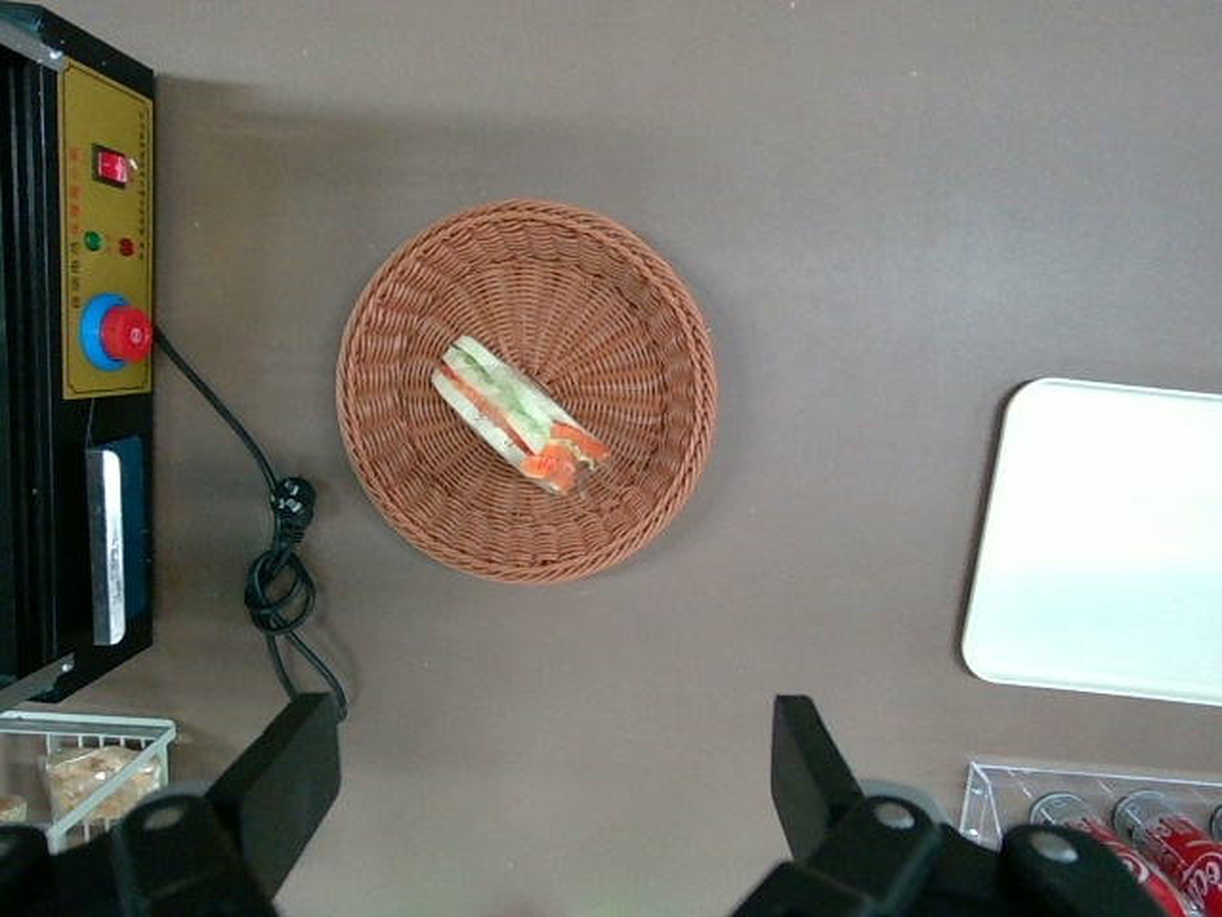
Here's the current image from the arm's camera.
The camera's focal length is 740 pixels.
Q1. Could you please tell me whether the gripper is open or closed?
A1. The gripper is open.

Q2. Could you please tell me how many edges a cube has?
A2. A cube has 12 edges.

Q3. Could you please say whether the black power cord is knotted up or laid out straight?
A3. Knotted up

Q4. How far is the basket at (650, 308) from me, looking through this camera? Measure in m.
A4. 0.578 metres

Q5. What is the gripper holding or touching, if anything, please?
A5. Nothing

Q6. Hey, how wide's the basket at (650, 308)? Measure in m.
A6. 0.295 metres

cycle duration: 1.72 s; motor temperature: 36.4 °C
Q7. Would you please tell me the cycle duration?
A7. 1.72 s

